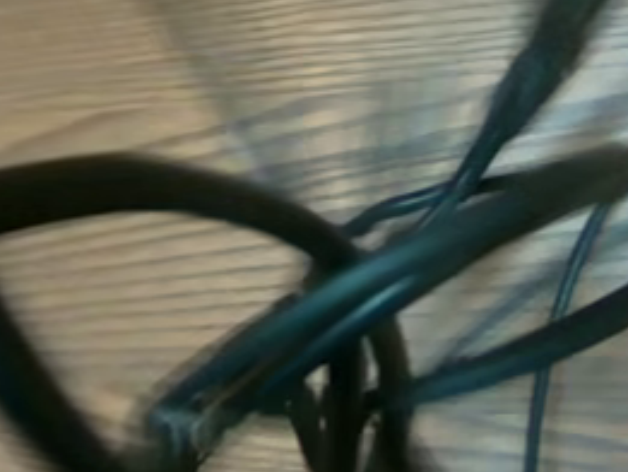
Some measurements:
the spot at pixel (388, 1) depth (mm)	305
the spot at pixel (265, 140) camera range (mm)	319
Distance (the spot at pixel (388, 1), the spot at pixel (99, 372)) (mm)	197
